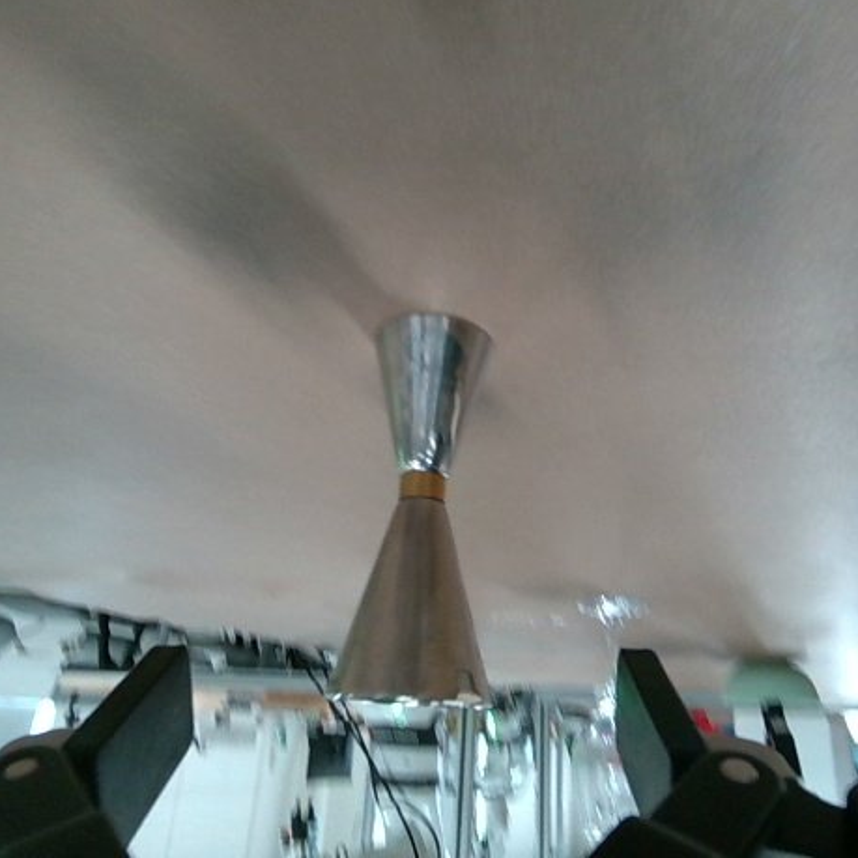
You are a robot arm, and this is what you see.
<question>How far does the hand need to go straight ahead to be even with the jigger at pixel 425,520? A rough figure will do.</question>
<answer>~2 inches</answer>
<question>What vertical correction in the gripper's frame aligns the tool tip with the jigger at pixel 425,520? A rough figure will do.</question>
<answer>up: 1 inch</answer>
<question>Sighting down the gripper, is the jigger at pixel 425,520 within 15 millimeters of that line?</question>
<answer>no</answer>
